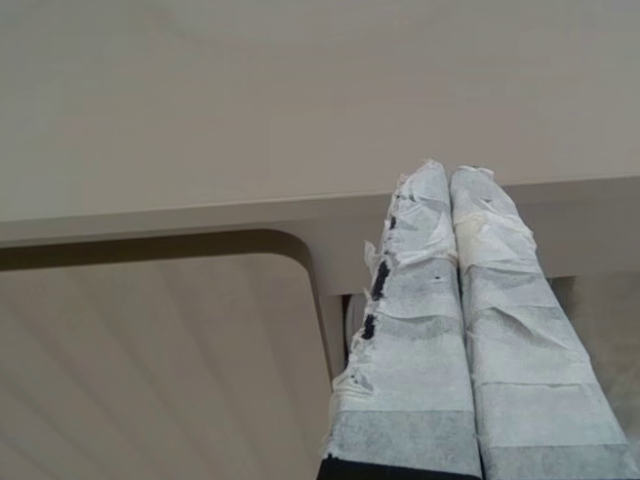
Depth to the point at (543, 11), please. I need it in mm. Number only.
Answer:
384
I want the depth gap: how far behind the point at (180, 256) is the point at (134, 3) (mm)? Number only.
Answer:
90
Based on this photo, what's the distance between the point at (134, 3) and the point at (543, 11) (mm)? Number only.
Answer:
267
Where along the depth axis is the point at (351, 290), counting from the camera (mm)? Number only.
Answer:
372
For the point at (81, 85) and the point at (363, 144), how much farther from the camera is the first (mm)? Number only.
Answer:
56
